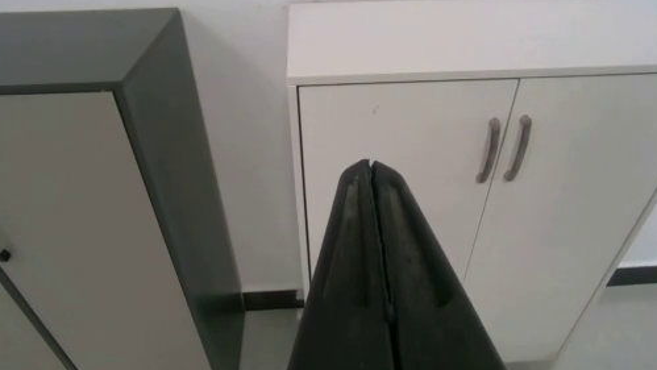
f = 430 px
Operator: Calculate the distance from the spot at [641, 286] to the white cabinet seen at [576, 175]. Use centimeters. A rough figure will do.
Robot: 81 centimeters
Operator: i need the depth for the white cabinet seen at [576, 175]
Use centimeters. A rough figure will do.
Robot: 55 centimeters
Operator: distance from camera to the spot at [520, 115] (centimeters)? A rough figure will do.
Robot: 50 centimeters
